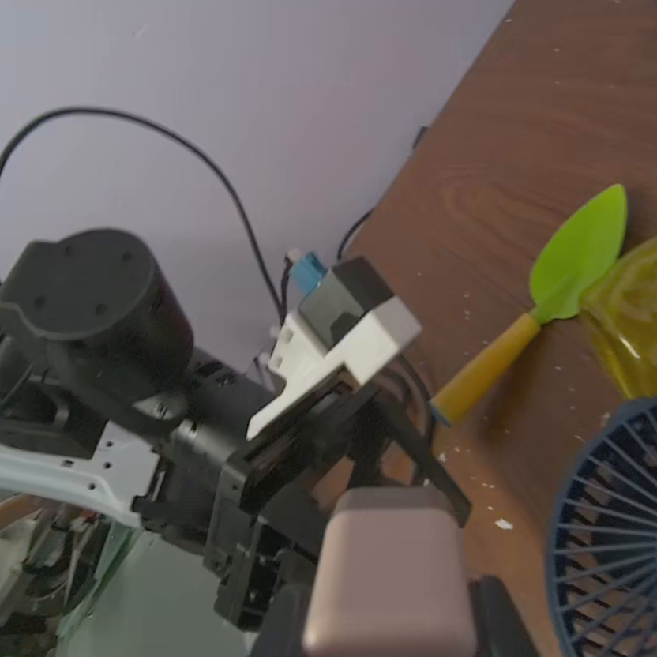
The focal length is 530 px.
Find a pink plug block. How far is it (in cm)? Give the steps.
Position in the image: (383, 596)
Edges: (302, 637), (476, 631)
Apparent size = √((476 − 302)² + (637 − 631)²) = 174 px
Real size ≈ 2.4 cm
Distance = focal length × real size ÷ apparent size = 530 × 2.4 ÷ 174 = 7.3 cm
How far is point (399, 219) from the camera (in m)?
0.656
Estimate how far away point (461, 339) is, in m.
0.466
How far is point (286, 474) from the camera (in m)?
0.248
